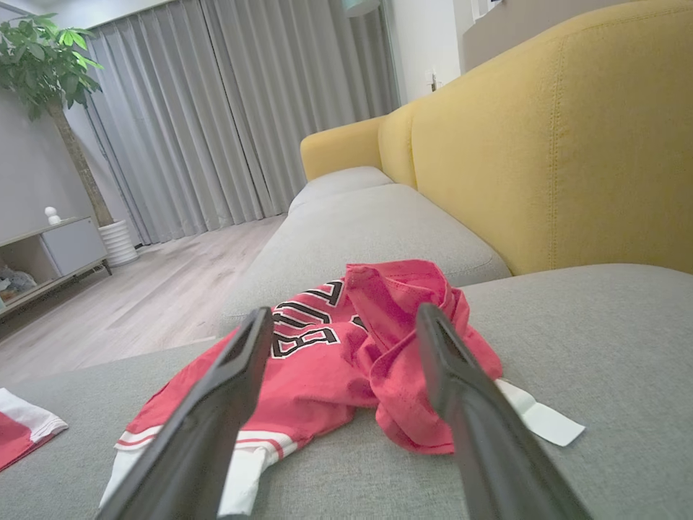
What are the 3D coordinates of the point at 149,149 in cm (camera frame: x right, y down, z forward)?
(-196.6, -110.5, 358.5)

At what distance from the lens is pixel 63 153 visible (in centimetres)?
302.7

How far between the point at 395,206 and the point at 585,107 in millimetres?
598

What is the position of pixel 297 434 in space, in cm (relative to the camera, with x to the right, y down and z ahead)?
(-3.4, 12.3, 24.1)

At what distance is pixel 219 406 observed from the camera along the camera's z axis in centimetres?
7.2

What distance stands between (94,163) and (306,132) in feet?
6.765

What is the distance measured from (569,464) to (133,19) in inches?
170.34

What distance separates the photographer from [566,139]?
51.4cm

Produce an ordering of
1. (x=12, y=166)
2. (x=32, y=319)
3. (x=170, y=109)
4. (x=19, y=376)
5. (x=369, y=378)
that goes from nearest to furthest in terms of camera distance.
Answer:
(x=369, y=378)
(x=19, y=376)
(x=32, y=319)
(x=12, y=166)
(x=170, y=109)

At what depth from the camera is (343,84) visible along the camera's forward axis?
136.13 inches

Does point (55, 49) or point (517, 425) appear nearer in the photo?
point (517, 425)

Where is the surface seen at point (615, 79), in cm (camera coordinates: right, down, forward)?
(35.8, -24.0, 48.5)

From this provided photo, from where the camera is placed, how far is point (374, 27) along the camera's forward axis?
130.79 inches

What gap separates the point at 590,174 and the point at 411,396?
1.582 ft

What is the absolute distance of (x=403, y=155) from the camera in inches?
66.99

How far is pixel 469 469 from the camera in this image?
0.068 m

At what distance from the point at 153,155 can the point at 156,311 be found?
2.466 m

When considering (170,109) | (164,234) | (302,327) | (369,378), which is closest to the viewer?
(369,378)

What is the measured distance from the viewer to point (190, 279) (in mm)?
2197

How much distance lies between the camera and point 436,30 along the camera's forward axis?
190.9 cm

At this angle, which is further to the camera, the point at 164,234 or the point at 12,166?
the point at 164,234

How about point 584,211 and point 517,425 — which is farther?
point 584,211

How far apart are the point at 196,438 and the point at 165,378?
375mm
